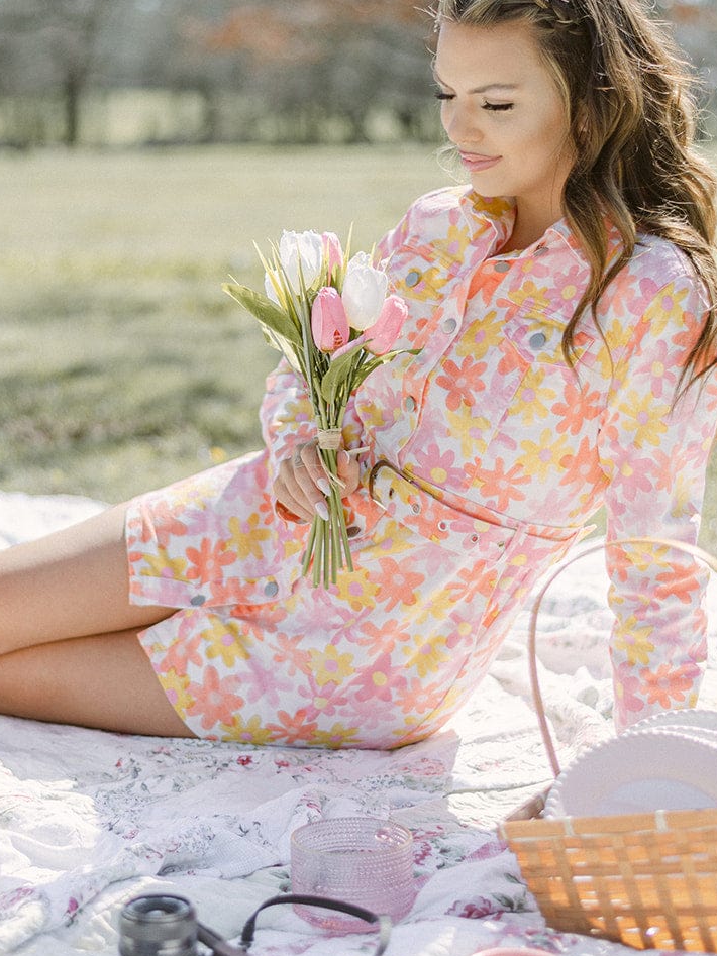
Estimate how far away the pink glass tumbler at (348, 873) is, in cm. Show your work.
Opposite edges: (290, 874), (413, 874)
Physical size ≈ 18.2 cm
Size in the image = 413 − 290 = 123 px
Focal length ≈ 1570 px
Distance from the camera = focal length × physical size ÷ size in the image = 1570 × 18.2 ÷ 123 = 232.3 cm
